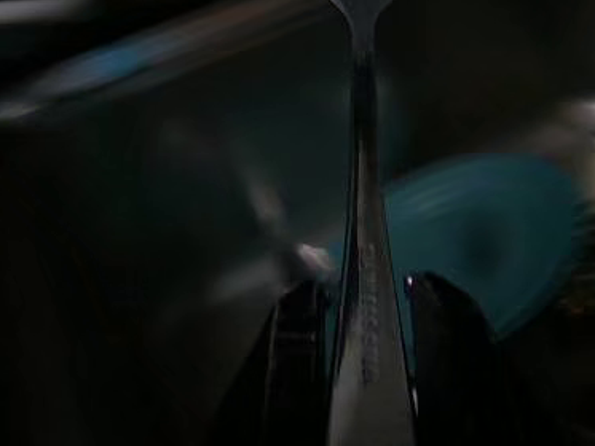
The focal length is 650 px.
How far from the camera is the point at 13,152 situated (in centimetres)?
39.6

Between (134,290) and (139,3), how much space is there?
193 mm

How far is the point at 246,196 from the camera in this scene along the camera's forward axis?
0.493 metres

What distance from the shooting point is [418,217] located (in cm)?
47.4

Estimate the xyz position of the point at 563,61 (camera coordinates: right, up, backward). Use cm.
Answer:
(22.3, 13.6, -53.2)

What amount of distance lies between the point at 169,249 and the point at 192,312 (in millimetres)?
50

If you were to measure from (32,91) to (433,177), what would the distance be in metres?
0.287

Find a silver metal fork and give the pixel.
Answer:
(358,134)

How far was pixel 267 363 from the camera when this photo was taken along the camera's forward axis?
83mm

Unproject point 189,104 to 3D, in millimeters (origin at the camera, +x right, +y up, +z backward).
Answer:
(-73, 81, -443)

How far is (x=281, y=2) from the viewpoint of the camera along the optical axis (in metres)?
0.445

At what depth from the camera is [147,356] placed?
1.394ft

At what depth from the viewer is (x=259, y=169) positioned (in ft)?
1.599

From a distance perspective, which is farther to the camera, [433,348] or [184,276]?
[184,276]

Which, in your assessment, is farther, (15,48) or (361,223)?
(15,48)

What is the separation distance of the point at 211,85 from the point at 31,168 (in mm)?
128

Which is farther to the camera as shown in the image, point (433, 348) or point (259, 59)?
point (259, 59)

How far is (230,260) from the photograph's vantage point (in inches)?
19.81
